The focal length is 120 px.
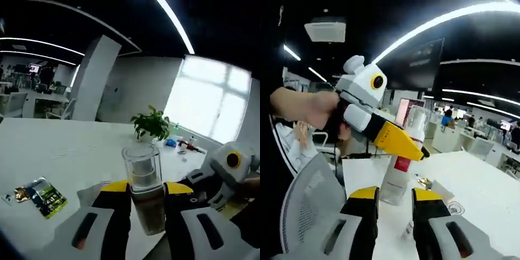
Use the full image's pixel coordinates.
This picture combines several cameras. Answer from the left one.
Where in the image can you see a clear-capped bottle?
(144, 187)

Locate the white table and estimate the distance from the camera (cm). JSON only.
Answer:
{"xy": [54, 151], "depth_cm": 52.1}

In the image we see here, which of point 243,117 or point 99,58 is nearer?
point 243,117

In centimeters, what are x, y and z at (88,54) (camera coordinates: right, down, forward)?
(-125.1, -206.7, 251.2)

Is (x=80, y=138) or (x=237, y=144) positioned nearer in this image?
(x=237, y=144)

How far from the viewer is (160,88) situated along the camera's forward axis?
103.26 inches

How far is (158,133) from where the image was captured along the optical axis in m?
1.063

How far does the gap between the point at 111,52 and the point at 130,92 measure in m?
1.334

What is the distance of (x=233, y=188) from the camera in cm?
10.9

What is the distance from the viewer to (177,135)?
2346 mm

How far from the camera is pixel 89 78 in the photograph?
2589 millimetres

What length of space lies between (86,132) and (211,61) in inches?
111.84

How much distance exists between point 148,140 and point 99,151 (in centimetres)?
53.6

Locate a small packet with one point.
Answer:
(41,195)

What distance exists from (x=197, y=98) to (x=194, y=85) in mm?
330

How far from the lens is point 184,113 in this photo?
2.301 m

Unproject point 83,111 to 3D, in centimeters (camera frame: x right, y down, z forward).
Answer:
(-125.3, -47.6, 287.5)

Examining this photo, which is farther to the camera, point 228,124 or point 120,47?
point 120,47

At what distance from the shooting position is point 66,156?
1.755 ft

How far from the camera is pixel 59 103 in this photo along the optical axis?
2.806 m
